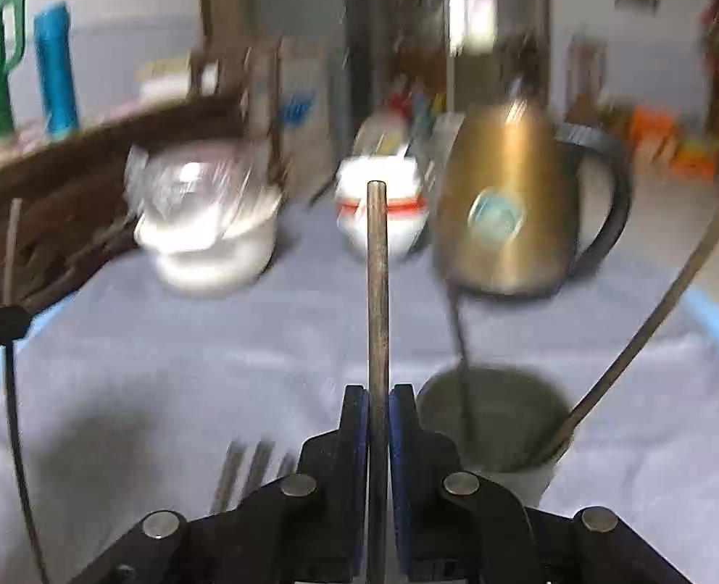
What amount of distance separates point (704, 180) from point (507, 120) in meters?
3.809

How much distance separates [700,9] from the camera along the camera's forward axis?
2767 millimetres

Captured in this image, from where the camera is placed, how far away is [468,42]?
3914 millimetres

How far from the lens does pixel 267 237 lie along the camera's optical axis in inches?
19.04

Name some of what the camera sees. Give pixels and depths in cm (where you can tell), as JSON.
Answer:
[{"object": "grey cloth", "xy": [192, 349], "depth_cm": 43.2}, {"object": "grey cup", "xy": [493, 422]}]

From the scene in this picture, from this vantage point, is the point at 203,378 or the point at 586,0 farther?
the point at 586,0

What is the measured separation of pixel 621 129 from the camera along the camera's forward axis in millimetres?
3427

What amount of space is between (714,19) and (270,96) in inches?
179.46

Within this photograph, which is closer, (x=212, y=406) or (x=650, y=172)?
(x=212, y=406)

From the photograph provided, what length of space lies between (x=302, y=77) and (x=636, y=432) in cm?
219.0

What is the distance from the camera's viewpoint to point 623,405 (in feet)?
1.076

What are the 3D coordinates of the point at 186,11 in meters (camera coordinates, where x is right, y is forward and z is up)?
(-0.934, 1.899, 1.482)

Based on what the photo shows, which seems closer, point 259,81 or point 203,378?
point 203,378

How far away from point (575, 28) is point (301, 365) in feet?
14.701

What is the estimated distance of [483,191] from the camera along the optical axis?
0.412 meters

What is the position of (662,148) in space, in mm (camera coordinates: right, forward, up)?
(2658, 3119, 1247)

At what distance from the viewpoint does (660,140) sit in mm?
3122

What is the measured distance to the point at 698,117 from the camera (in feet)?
10.990
